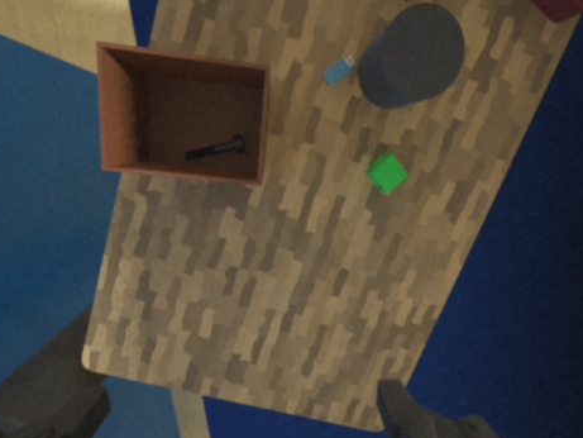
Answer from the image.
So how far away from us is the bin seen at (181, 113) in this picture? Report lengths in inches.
Approximately 11.5 inches.
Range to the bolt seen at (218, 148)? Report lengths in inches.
Approximately 11.3 inches.
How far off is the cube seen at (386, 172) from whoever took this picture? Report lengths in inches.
Approximately 11.5 inches.
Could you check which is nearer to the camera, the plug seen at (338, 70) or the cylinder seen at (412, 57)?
The cylinder.
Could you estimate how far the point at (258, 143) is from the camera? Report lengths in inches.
Approximately 11.8 inches.
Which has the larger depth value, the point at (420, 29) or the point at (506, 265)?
The point at (506, 265).
